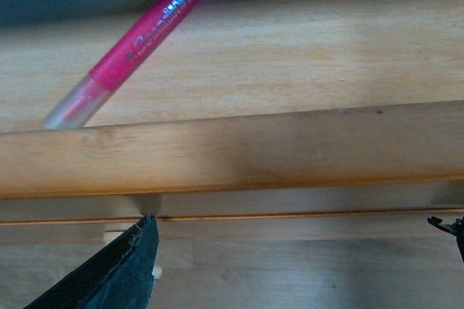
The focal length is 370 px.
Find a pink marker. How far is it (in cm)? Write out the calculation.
Pixel: (137, 43)
Edges: (124, 36), (146, 57)
Size in the image = √((146 − 124)² + (57 − 36)²) = 30 px
Actual size ≈ 1.6 cm
Distance = focal length × actual size / size in the image = 370 × 1.6 / 30 = 19.7 cm
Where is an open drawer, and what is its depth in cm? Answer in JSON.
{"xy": [251, 155], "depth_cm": 7.2}
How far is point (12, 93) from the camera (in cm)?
21.0
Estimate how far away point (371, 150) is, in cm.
7.0
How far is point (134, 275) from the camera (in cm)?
8.6
